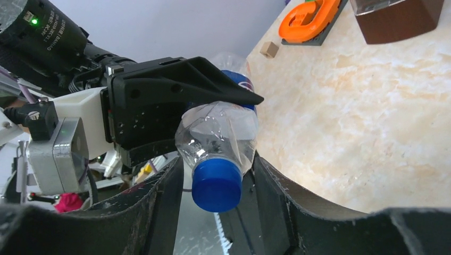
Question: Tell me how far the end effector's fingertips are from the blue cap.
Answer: 2.2 centimeters

